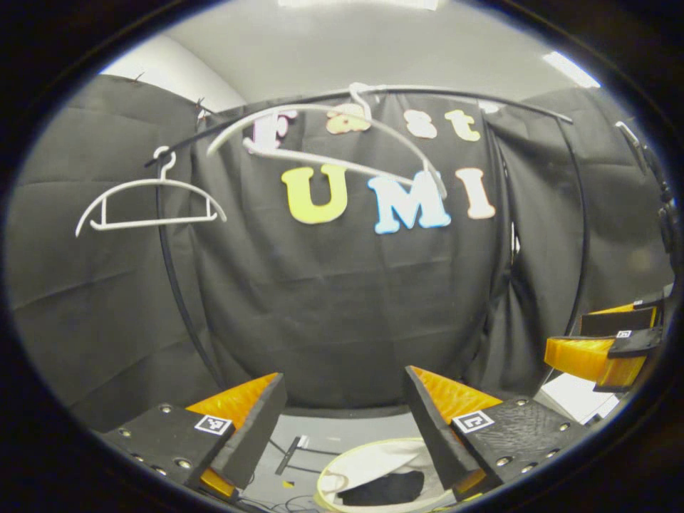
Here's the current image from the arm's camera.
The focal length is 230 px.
In three-dimensional space, how far apart are the surface at column 446, row 157 and the surface at column 242, row 164?
About 806 millimetres.
Find the distance between the surface at column 261, row 199 and the camera.
The depth is 783 millimetres.
What's the distance between the surface at column 486, row 174 and the surface at column 265, row 201?
It comes to 897 millimetres.
i need the depth for the surface at column 265, row 201
Depth: 785 millimetres.
what depth is the surface at column 237, row 320 at
Looks like 808 millimetres.
